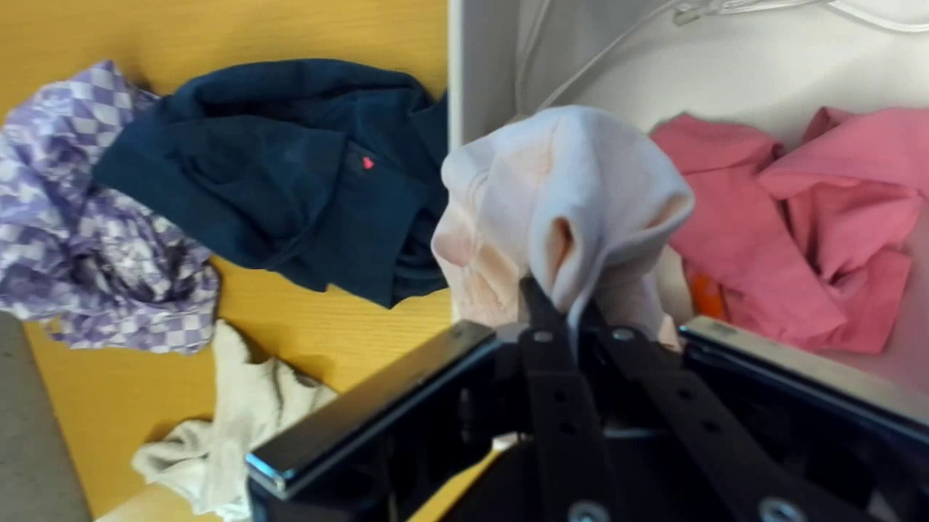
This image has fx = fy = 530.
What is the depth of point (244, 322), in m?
0.529
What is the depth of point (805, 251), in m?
0.343
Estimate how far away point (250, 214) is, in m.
0.380
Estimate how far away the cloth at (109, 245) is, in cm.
46.5
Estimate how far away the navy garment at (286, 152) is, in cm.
39.6
